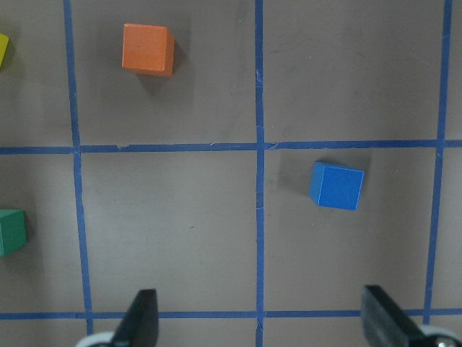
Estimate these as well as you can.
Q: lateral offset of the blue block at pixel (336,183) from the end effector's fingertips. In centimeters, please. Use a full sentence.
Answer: Relative to the jaws, the side-to-side position of the blue block at pixel (336,183) is 11.0 centimeters right.
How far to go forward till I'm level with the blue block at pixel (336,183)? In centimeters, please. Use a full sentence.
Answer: In the gripper's forward direction, the gap from the tips to the blue block at pixel (336,183) measures 24.1 centimeters.
